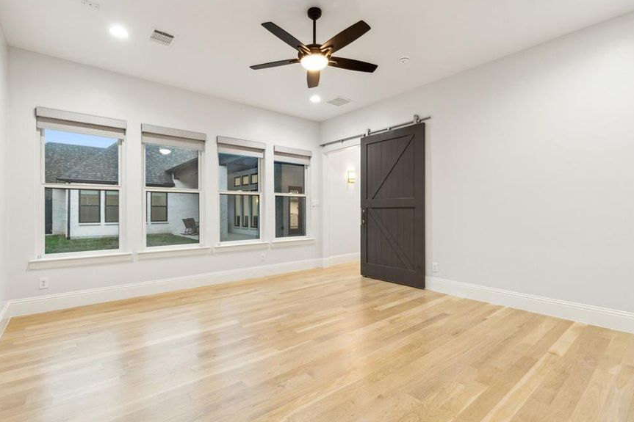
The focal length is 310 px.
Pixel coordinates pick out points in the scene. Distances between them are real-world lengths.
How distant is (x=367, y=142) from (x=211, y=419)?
4711 millimetres

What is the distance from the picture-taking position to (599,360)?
2.42 metres

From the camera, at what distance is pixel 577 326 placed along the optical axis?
10.3ft

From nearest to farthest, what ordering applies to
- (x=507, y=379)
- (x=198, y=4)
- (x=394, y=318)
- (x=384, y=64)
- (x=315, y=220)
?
(x=507, y=379) → (x=198, y=4) → (x=394, y=318) → (x=384, y=64) → (x=315, y=220)

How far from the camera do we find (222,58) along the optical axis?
3.85 meters

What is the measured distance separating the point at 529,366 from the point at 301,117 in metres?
5.35

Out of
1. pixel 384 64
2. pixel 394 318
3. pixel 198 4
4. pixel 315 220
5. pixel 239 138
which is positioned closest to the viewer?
pixel 198 4

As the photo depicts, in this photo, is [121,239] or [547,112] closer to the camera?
[547,112]

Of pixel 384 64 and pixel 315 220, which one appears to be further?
pixel 315 220

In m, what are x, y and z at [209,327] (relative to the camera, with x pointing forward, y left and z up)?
(3.14, 1.10, -1.20)

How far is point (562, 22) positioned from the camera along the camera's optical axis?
3151 millimetres

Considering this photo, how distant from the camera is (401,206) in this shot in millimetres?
4970

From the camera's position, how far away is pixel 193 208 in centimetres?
503

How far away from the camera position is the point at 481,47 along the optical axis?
3.62 m

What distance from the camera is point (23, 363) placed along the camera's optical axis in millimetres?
2414

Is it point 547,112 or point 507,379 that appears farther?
point 547,112

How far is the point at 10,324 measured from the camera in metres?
3.26

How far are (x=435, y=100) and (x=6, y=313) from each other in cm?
597

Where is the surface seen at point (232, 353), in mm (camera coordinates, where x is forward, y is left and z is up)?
(2568, 709, -1197)

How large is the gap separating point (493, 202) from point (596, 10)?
6.95 ft

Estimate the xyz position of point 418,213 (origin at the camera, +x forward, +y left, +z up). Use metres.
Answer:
(4.73, -1.57, -0.03)

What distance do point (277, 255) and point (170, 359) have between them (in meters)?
3.43

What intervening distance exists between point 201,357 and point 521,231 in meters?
3.74
